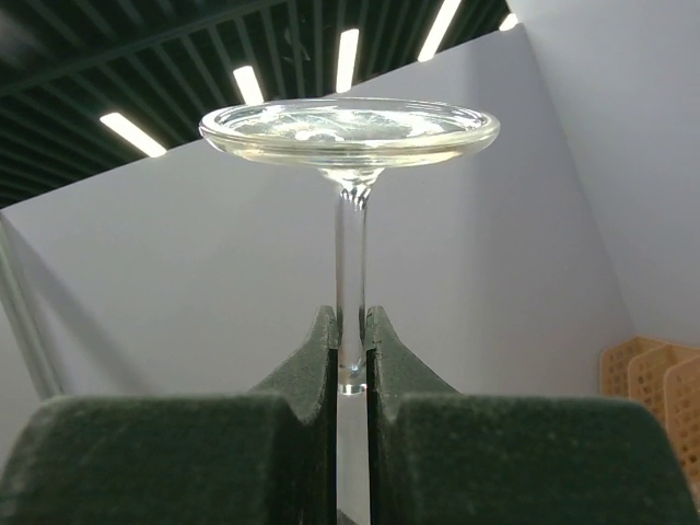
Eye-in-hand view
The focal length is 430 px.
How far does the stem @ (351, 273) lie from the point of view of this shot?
Approximately 4.8 inches
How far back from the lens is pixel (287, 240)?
Approximately 31.2 inches
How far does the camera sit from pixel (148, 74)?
Approximately 93.1 inches
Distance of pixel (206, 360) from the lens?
Approximately 30.7 inches
